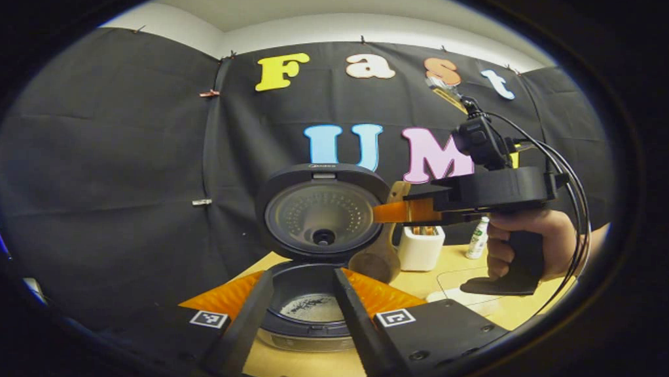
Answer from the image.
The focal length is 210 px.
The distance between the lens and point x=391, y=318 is 7.2 centimeters.
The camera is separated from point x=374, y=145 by 85.0 centimeters.
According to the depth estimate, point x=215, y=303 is 8.2 centimeters from the camera.
